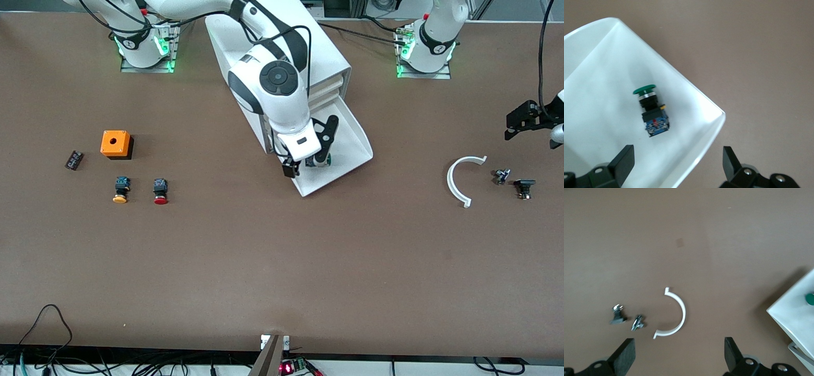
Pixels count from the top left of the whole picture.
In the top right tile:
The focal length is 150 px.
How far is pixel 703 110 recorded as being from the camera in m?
0.263

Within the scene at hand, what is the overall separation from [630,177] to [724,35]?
33.8 centimetres

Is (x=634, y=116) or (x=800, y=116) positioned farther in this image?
(x=800, y=116)

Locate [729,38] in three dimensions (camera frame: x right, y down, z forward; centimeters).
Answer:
(8.8, -12.4, 33.3)

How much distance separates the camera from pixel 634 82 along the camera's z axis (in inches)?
10.51

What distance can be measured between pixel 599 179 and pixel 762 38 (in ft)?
1.200

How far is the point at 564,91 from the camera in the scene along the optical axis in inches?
10.59

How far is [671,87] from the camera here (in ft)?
0.868

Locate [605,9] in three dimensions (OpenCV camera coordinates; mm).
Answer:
(-194, -194, 343)

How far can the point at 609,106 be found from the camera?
26.7cm

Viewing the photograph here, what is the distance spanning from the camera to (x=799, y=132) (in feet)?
1.071

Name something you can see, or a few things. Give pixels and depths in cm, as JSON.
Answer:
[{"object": "green-capped black-and-blue button", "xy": [651, 110], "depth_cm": 23.9}]

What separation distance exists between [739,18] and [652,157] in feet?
1.102

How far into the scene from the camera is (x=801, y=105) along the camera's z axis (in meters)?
0.326

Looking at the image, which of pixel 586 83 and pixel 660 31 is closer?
pixel 586 83

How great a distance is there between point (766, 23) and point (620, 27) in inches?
11.88

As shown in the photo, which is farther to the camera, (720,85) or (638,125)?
(720,85)

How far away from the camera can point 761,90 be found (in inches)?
12.97
